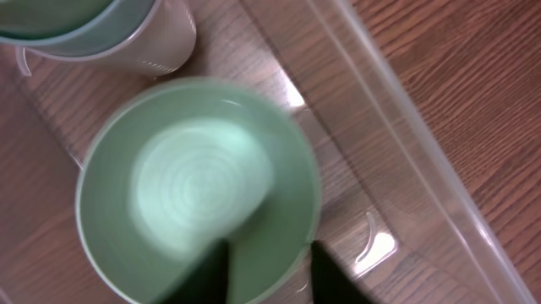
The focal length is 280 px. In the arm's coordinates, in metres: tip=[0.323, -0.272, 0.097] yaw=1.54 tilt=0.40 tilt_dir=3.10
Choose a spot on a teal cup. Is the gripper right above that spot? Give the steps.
Teal cup: pixel (102, 33)
Going straight down, the gripper lands at: (269, 192)
Gap right in the image ~ -0.059 m
Gap up in the image ~ 0.074 m
Image right, in the arm's axes = (cos(yaw), sin(yaw)) = (cos(1.54), sin(1.54)) = (0.031, 1.000)
Image up, in the arm's axes = (-sin(yaw), cos(yaw)) = (-1.000, 0.031)
Move = gap right * image right + gap up * image up = -0.059 * (0.031, 1.000) + 0.074 * (-1.000, 0.031) = (-0.076, -0.057) m
New position = tip + move = (0.323, -0.272) + (-0.076, -0.057) = (0.247, -0.329) m
Length of the move = sqrt((-0.076)**2 + (-0.057)**2) = 0.095 m
Lined up (within 0.02 m)? 0.095 >= 0.02, so no
